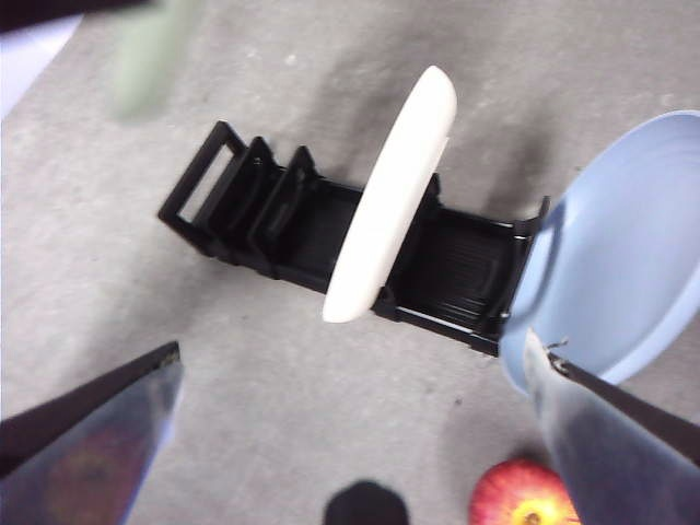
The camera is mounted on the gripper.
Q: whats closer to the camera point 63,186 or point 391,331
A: Point 391,331.
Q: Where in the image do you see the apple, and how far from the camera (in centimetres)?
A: 524,494, 30.3 cm
